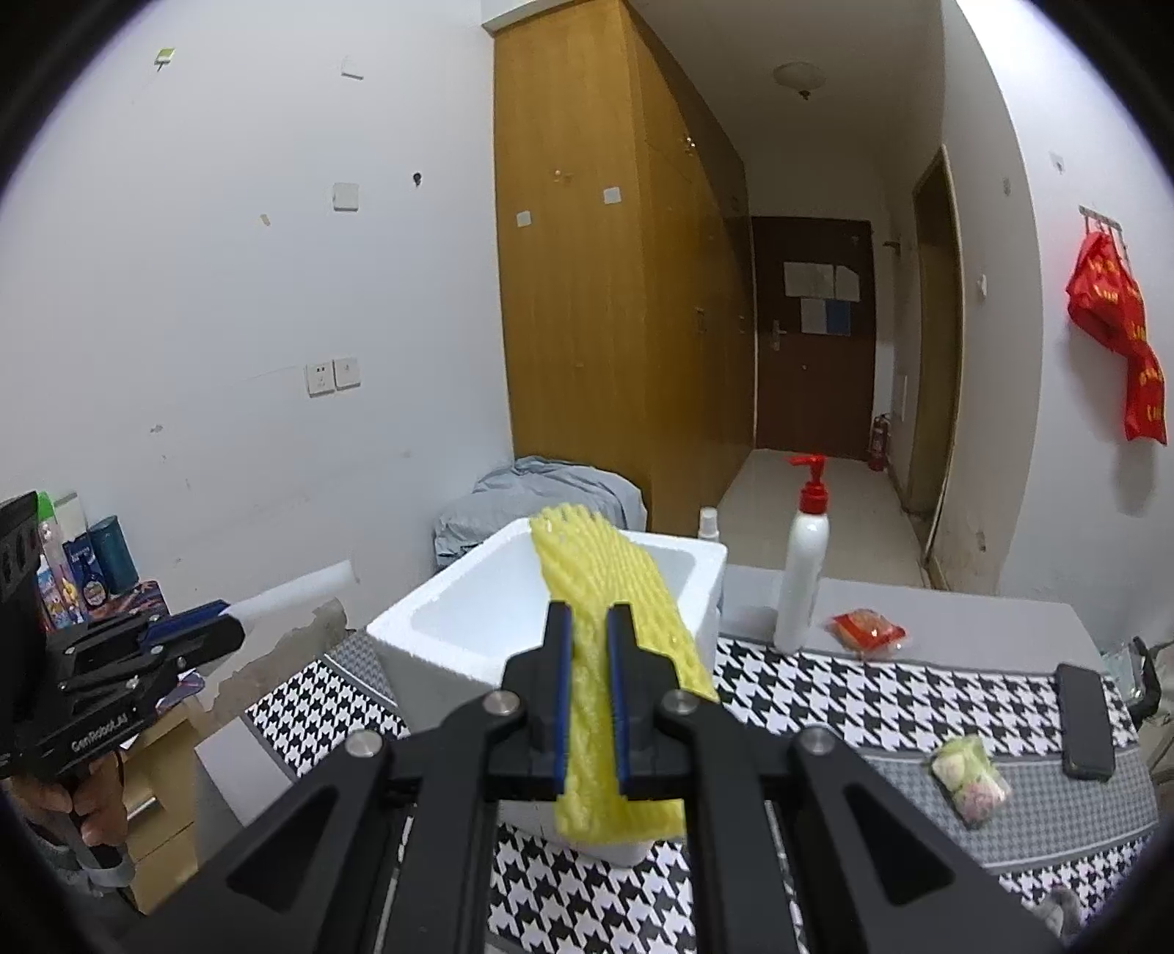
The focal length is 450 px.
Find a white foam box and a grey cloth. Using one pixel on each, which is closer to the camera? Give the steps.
White foam box: pixel (417, 634), depth: about 22.8 cm
Grey cloth: pixel (511, 492), depth: about 155.6 cm
Comparison: 22.8 < 155.6
Answer: white foam box
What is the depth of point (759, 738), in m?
0.072
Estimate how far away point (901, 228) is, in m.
2.163
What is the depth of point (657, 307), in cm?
146.1
